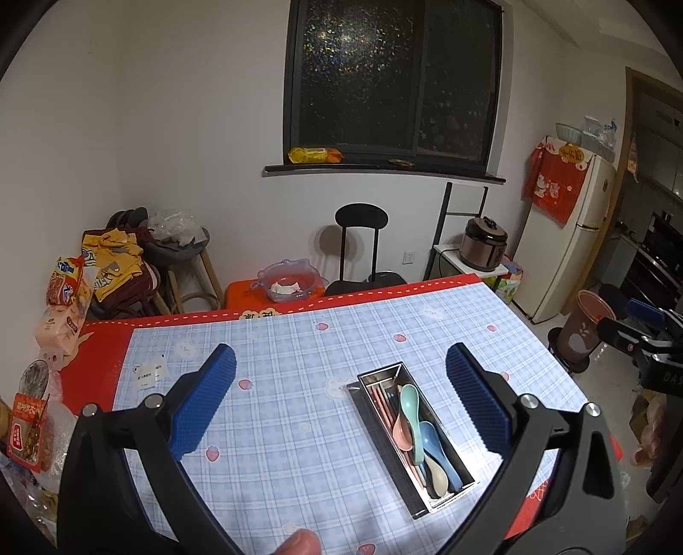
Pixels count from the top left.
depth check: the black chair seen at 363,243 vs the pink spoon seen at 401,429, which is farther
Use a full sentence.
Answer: Seen from the camera, of the black chair seen at 363,243 and the pink spoon seen at 401,429 the further one is the black chair.
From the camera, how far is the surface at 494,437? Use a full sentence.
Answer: The camera depth at the surface at 494,437 is 63 millimeters.
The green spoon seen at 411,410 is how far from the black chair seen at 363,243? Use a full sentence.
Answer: Between the black chair seen at 363,243 and the green spoon seen at 411,410, the distance is 1158 millimeters.
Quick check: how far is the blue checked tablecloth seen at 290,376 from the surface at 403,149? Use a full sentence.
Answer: Between the blue checked tablecloth seen at 290,376 and the surface at 403,149, the distance is 1349 millimeters.
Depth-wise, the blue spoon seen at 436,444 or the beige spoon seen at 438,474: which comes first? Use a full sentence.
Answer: Between the blue spoon seen at 436,444 and the beige spoon seen at 438,474, the lens is nearest to the beige spoon.
